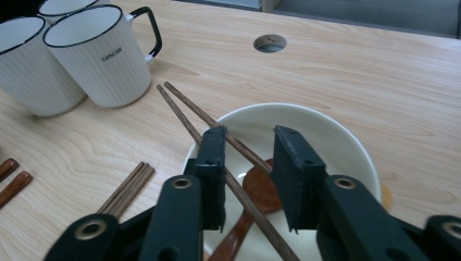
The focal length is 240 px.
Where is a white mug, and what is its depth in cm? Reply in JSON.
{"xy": [90, 40], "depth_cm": 23.3}
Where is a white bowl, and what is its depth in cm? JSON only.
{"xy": [250, 122], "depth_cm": 19.1}
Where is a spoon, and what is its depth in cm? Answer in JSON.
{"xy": [260, 188], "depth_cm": 17.7}
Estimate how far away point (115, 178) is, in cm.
24.1
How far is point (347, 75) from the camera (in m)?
0.293
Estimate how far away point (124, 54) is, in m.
0.266
